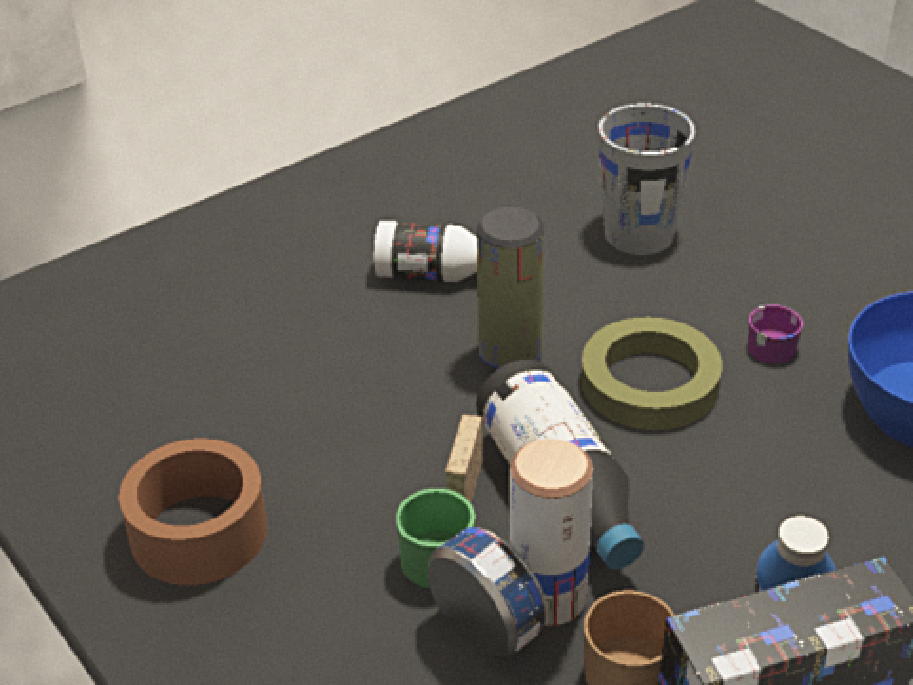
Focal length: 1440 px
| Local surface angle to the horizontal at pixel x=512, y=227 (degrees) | 0 |
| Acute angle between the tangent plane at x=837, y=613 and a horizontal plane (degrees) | 0 |
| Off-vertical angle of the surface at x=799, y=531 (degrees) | 90 |
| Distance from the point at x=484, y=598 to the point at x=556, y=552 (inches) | 2.2 |
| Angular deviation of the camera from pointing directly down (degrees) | 50 |
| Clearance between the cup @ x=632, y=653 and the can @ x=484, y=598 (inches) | 1.0 |
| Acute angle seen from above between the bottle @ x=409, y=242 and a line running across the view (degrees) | 8 |
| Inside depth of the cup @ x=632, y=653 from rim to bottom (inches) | 1.7 |
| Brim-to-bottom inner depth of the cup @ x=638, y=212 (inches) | 4.4 |
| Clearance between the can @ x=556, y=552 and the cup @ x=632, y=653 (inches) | 1.0 |
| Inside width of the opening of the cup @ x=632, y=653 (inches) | 2.2 |
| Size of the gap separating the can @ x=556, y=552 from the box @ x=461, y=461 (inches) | 2.7 |
